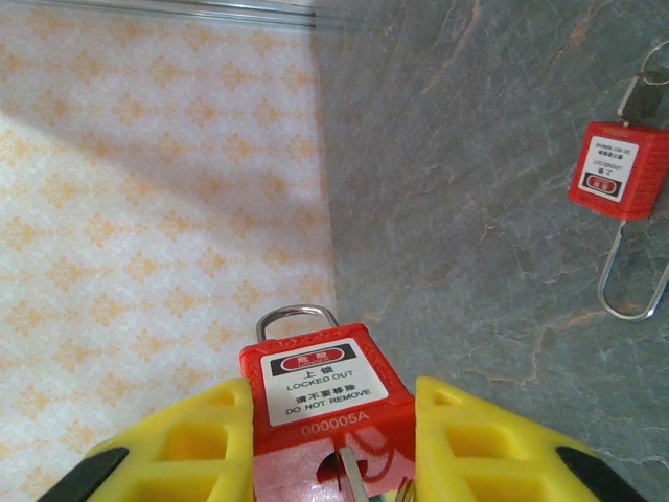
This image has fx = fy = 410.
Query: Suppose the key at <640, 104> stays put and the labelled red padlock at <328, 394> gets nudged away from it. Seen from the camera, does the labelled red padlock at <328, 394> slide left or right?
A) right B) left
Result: B)
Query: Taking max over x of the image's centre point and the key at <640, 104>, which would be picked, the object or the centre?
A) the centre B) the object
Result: B)
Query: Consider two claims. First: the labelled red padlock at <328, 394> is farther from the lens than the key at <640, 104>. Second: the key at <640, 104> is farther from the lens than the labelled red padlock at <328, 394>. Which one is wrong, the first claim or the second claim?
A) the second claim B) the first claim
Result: B)
